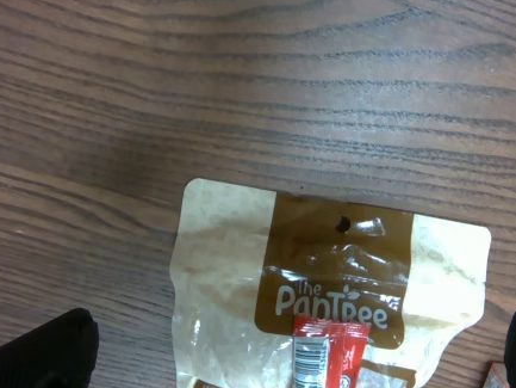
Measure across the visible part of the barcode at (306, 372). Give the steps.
Real size ~ 1.4 cm
Edge pixels: (294, 372), (326, 373)
Size in pixels = sqrt((326 - 294)**2 + (373 - 372)**2) = 32 px
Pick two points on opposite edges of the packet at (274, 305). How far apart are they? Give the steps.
Real size ~ 13.8 cm
Edge pixels: (175, 290), (454, 334)
Size in pixels = sqrt((454 - 175)**2 + (334 - 290)**2) = 282 px
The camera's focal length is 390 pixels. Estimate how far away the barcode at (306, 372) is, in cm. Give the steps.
Distance from the camera = focal length * real size / size in pixels = 390 * 1.4 / 32 = 17.1 cm
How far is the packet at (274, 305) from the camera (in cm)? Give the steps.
Distance from the camera = focal length * real size / size in pixels = 390 * 13.8 / 282 = 19.1 cm
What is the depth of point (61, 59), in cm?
17.2
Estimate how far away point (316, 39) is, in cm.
17.7
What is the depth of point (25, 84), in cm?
17.3
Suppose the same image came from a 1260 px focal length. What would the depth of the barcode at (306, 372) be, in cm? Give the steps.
Distance from the camera = focal length * real size / size in pixels = 1260 * 1.4 / 32 = 55.1 cm
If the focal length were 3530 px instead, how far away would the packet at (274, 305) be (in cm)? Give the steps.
Distance from the camera = focal length * real size / size in pixels = 3530 * 13.8 / 282 = 172.7 cm
